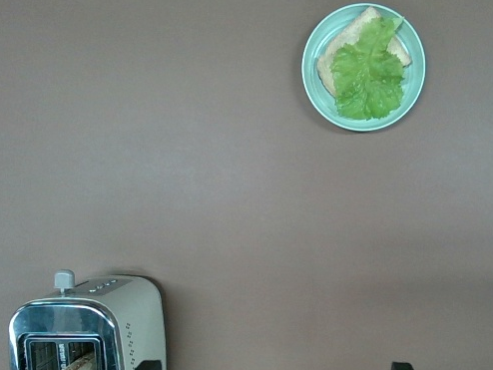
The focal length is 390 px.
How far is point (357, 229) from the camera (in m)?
0.67
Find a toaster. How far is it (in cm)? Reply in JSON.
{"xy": [101, 324], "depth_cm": 50.7}
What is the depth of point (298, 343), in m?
0.69
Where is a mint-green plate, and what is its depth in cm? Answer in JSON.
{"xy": [340, 18], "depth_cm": 61.2}
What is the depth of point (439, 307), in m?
0.68
